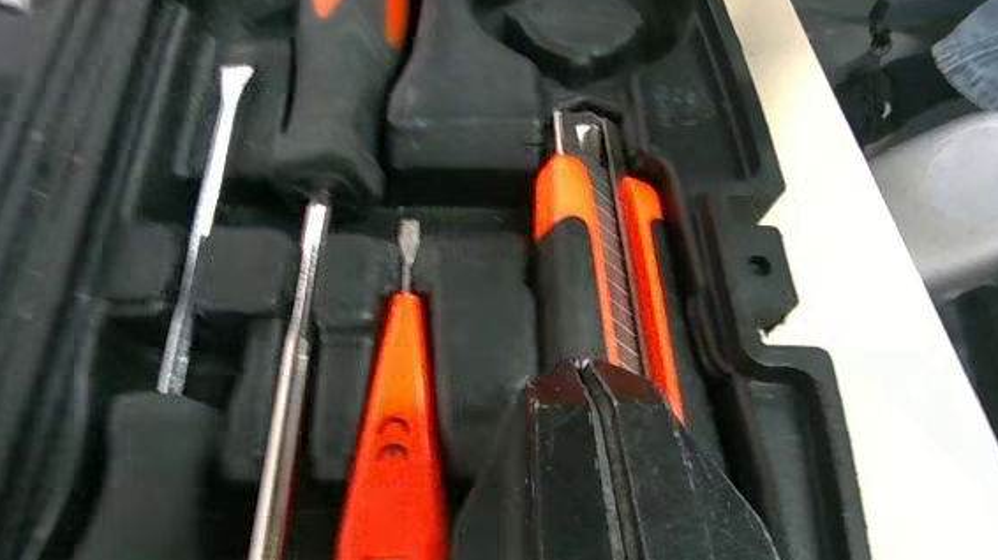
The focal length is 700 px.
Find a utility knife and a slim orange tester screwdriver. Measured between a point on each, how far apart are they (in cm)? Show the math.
Utility knife: at (595, 259), depth: about 13.6 cm
Slim orange tester screwdriver: at (385, 539), depth: about 11.1 cm
Offset in the image plane: about 6.0 cm
Depth offset = 13.6 - 11.1 = 2.5 cm
Straight-line distance = sqrt(offset in the image plane^2 + depth offset^2) = sqrt(6.0^2 + 2.5^2) = 6.5 cm
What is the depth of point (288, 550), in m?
0.12
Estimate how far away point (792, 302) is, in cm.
13.2
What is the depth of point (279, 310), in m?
0.13
